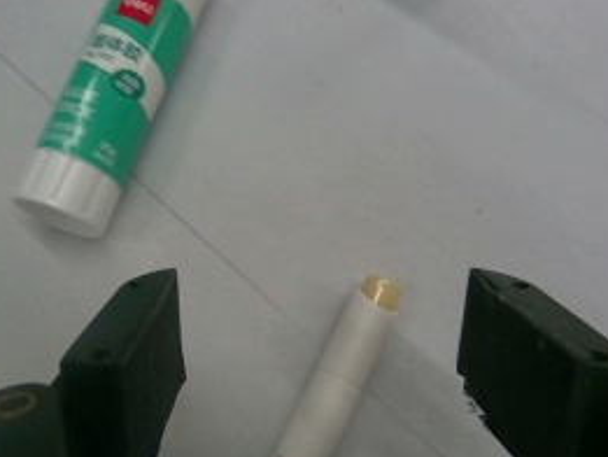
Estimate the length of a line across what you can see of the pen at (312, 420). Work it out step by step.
Actual size ≈ 1.3 cm
Edges: (295, 412), (343, 435)
Size in pixels = √((343 − 295)² + (435 − 412)²) = 53 px
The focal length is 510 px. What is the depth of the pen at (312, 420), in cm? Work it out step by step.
Depth = focal length × actual size / size in pixels = 510 × 1.3 / 53 = 12.5 cm
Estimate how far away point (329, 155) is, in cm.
15.3
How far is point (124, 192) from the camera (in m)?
0.152
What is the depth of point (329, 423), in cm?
12.3
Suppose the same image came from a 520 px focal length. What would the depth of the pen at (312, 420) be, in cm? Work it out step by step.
Depth = focal length × actual size / size in pixels = 520 × 1.3 / 53 = 12.8 cm
